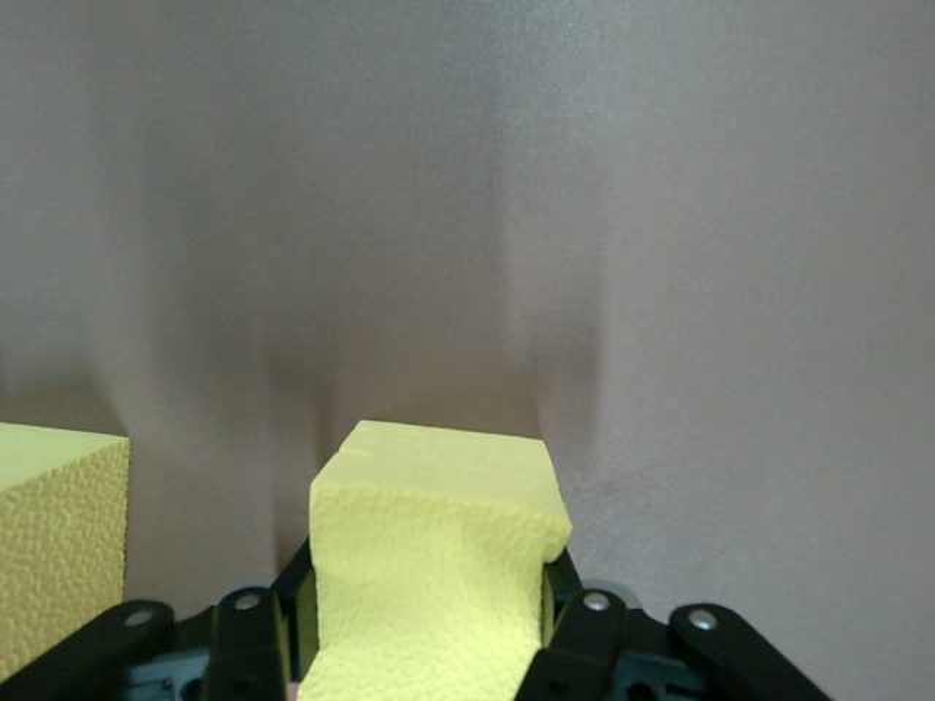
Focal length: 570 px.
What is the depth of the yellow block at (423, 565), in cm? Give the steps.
True size ≈ 5.2 cm
Opposite edges: (313, 559), (541, 572)
Apparent size = √((541 − 313)² + (572 − 559)²) = 228 px
Depth = focal length × true size / apparent size = 570 × 5.2 / 228 = 13.0 cm
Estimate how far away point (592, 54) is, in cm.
17.3
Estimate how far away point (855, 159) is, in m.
0.174
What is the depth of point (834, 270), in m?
0.178
